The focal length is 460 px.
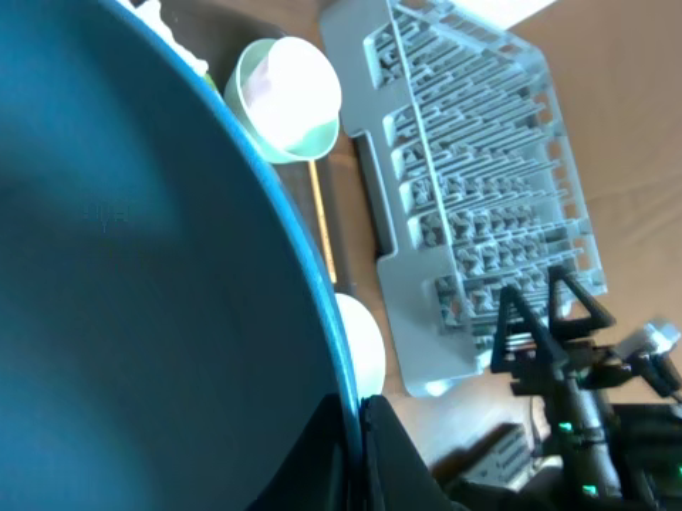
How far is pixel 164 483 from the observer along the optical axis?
129mm

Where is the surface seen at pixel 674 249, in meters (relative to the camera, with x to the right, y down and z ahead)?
(0.622, -0.012, 0.839)

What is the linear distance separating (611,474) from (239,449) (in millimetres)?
413

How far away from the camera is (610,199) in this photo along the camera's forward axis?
2.968 feet

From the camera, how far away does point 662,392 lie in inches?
14.29

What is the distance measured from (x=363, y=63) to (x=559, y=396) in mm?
406

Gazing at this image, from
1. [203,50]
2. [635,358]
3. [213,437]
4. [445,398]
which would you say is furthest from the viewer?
[445,398]

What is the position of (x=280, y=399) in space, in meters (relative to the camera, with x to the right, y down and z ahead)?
(-0.014, 0.034, 0.110)

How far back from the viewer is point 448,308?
49.5 centimetres

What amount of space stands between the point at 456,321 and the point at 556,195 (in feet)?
1.626

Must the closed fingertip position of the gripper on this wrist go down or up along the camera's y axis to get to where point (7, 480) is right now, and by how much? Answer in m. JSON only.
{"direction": "down", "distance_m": 0.035}

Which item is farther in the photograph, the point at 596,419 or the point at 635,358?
the point at 596,419

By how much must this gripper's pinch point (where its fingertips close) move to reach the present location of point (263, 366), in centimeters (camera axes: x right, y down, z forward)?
(-2.0, -0.7, 1.6)

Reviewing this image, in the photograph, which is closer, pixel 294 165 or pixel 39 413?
pixel 39 413

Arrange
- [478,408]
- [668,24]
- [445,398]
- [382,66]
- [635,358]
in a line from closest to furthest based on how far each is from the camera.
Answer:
1. [635,358]
2. [382,66]
3. [445,398]
4. [478,408]
5. [668,24]

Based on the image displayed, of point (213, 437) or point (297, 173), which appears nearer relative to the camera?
point (213, 437)

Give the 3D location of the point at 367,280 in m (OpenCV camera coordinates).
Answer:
(0.030, 0.028, 0.531)

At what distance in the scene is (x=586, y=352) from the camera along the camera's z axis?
40.0cm

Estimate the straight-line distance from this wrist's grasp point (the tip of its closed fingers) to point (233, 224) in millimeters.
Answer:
50

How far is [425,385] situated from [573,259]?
0.482 metres

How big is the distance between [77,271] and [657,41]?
3.382ft

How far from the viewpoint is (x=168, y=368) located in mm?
125

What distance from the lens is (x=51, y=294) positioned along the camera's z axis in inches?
5.19

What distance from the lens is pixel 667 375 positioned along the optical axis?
361 mm

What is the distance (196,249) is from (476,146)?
0.695m

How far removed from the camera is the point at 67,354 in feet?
0.439

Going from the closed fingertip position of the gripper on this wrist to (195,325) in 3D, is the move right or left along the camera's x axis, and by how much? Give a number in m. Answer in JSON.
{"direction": "left", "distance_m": 0.039}
